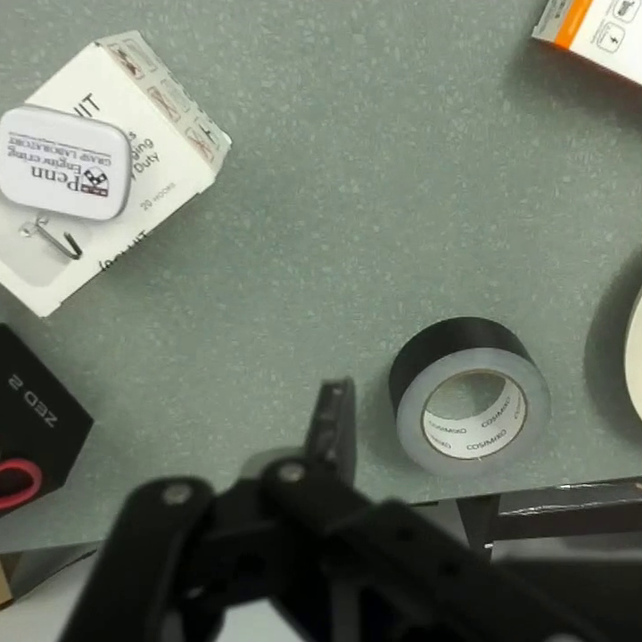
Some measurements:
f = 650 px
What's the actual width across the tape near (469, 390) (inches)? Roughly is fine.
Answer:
4in.
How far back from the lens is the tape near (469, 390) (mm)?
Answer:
543mm.
